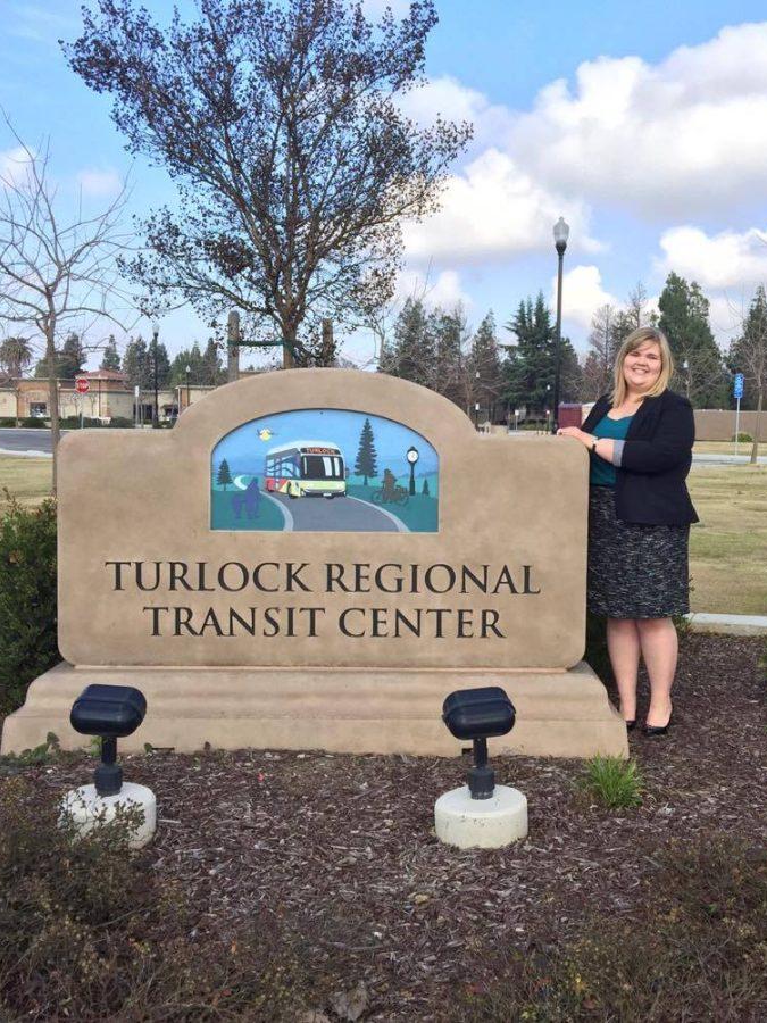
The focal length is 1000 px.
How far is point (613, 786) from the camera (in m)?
3.69
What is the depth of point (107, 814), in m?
3.33
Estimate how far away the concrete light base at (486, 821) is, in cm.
335.9
